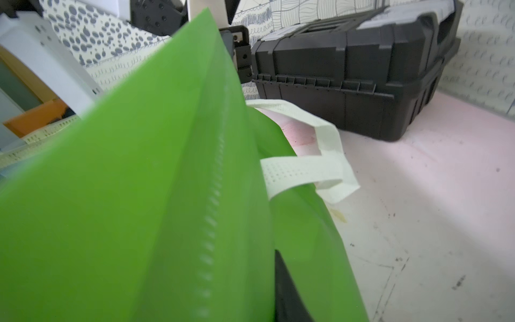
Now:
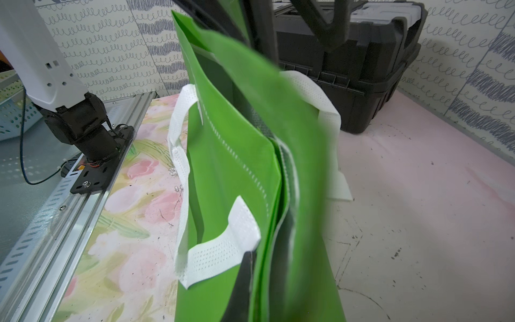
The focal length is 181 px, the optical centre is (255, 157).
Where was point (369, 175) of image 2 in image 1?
[411, 186]
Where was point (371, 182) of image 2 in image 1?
[415, 194]
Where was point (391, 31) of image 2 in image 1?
[418, 28]
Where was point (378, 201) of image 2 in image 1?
[426, 216]
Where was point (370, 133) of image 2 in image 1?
[409, 140]
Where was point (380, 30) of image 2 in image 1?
[404, 29]
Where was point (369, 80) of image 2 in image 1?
[398, 82]
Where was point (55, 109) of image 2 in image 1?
moved
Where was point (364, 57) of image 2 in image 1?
[390, 59]
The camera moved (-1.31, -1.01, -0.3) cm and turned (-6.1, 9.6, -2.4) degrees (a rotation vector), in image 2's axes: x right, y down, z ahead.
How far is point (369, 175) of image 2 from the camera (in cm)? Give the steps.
Same point in image 1: (411, 186)
Lens distortion: small
Corrected for the turn = (411, 186) rotated by (6.1, -9.6, 2.4) degrees = (362, 169)
Shift in x = 362 − 369 = -7 px, too small to triangulate
Depth by eye ≈ 31.4 cm
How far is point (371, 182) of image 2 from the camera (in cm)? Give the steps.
Same point in image 1: (415, 194)
Lens distortion: small
Corrected for the turn = (415, 194) rotated by (6.1, -9.6, 2.4) degrees = (365, 176)
Shift in x = 365 − 371 = -6 px, too small to triangulate
Depth by eye ≈ 30.4 cm
